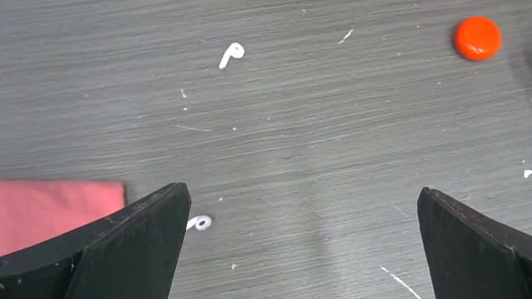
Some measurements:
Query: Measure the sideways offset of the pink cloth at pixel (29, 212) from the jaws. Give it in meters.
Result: 0.245 meters left
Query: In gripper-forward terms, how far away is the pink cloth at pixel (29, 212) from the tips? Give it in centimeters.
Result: 9.2 centimeters
